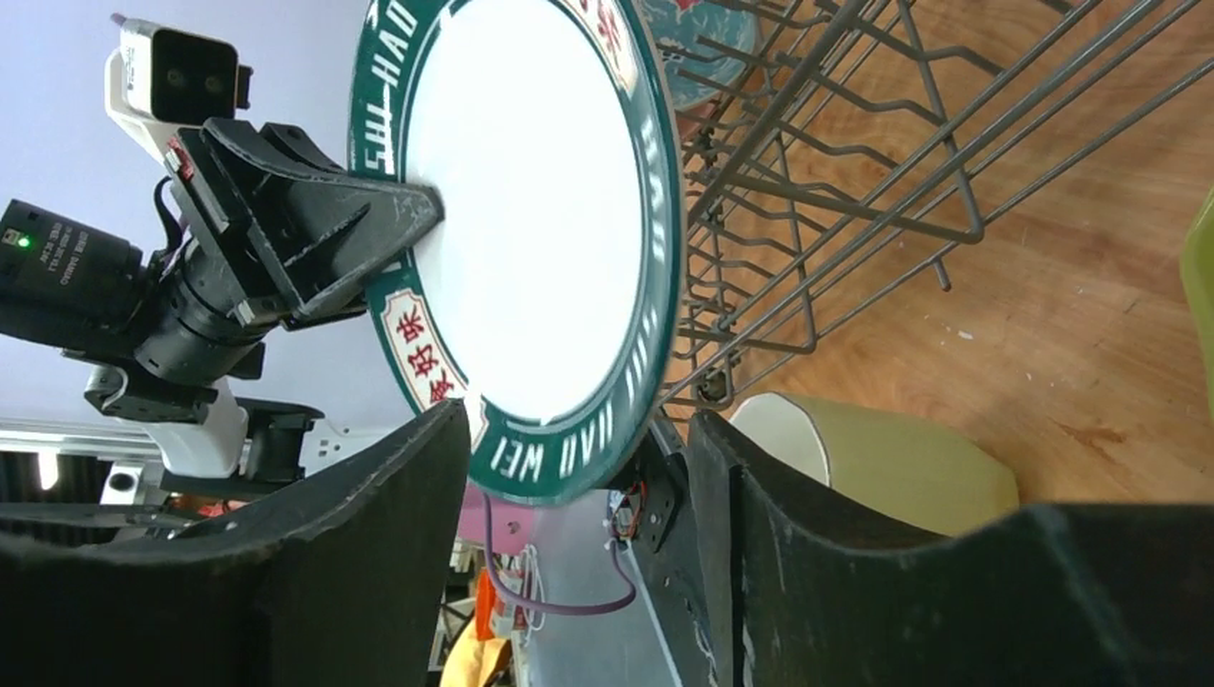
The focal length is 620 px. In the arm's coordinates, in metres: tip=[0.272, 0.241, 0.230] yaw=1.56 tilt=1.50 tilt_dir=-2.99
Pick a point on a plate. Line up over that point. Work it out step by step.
Plate: at (511, 113)
Where the gripper would land: (1148, 497)
Offset right in the picture ≈ -0.015 m
Offset up in the picture ≈ 0.114 m
Picture right, in the arm's axes = (cos(yaw), sin(yaw)) = (cos(1.56), sin(1.56)) = (0.011, 1.000)
Picture up, in the arm's axes = (-sin(yaw), cos(yaw)) = (-1.000, 0.011)
Move = offset right × picture right + offset up × picture up = -0.015 × (0.011, 1.000) + 0.114 × (-1.000, 0.011) = (-0.114, -0.014) m
New position = tip + move = (0.272, 0.241) + (-0.114, -0.014) = (0.158, 0.227) m
Distance to move = √((-0.114)² + (-0.014)²) = 0.115 m
Lined up before moving (within 0.02 m)? 0.115 ≥ 0.02, so no
